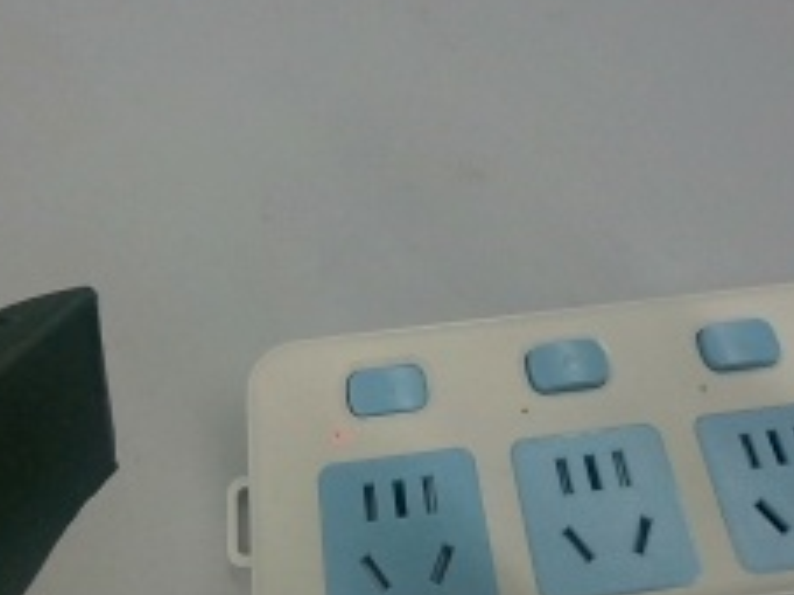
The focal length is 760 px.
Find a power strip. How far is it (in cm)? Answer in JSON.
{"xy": [550, 474], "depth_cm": 16.4}
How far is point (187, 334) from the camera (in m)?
0.21
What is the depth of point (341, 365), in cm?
17.8
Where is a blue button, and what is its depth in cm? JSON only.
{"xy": [564, 362], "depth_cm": 17.5}
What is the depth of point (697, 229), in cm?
23.4
